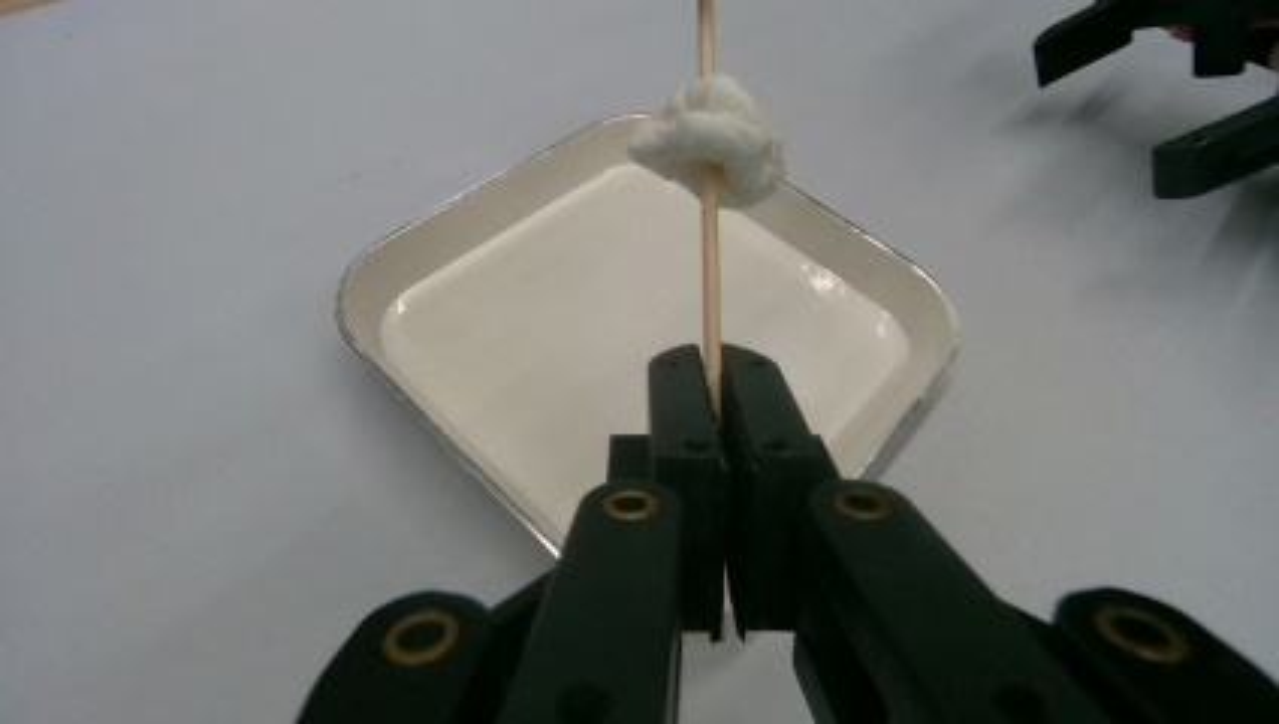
The small marshmallow seen at (x=707, y=128) measures 1.0 in across.
The shallow white tray lies at roughly 8.4 in from the camera.
